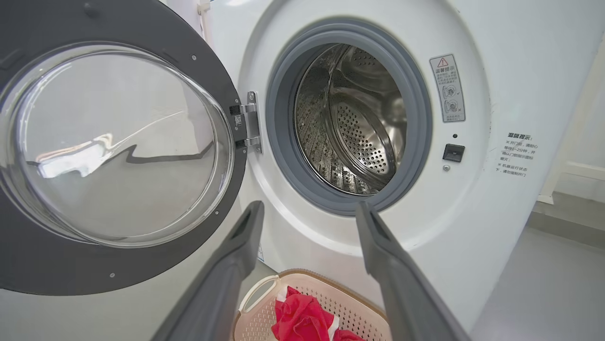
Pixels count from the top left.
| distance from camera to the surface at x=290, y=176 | 0.498 m. |
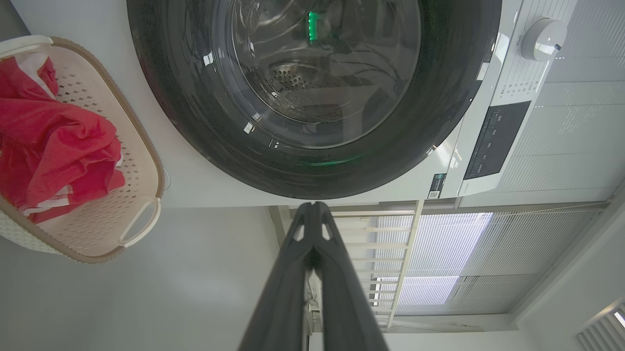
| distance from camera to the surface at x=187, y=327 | 0.699 m. |
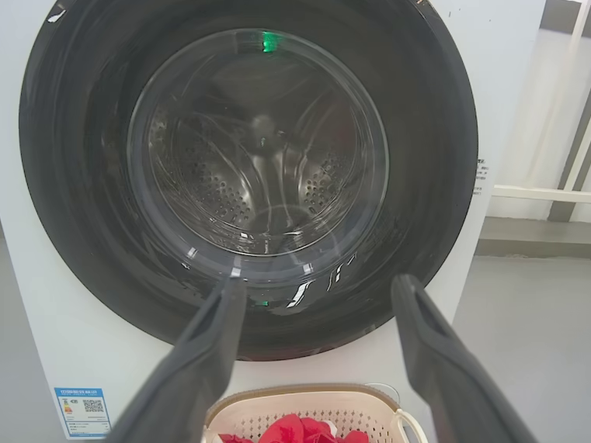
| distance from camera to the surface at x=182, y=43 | 0.362 m. |
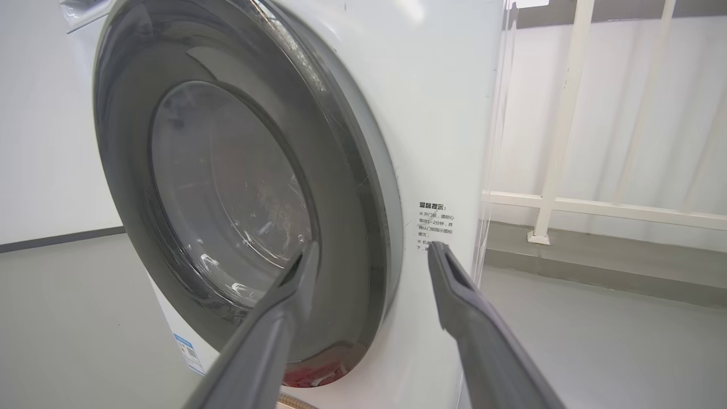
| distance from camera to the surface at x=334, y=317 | 0.263 m. |
